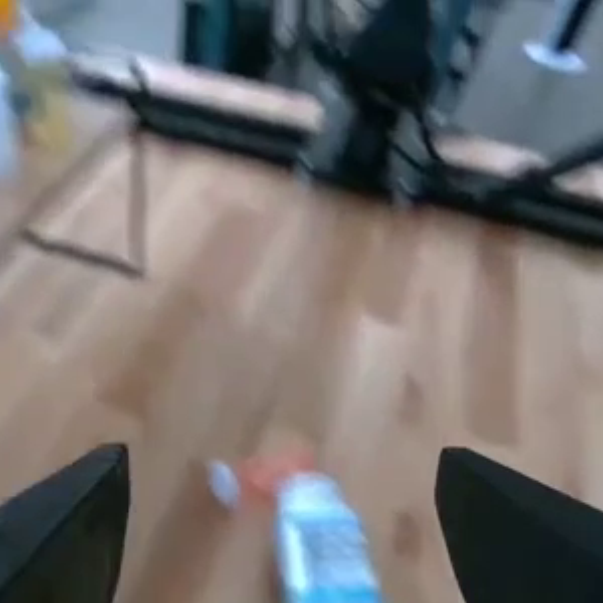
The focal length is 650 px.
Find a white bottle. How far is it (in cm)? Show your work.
Pixel: (324, 561)
Edges: (280, 560), (366, 549)
Span in the image = sqrt((366 - 280)^2 + (560 - 549)^2) = 87 px
True span: about 4.8 cm
Depth = focal length * true span / span in the image = 650 * 4.8 / 87 = 35.9 cm
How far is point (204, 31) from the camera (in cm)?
204.6
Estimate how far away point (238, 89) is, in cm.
84.1
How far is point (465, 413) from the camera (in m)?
0.494
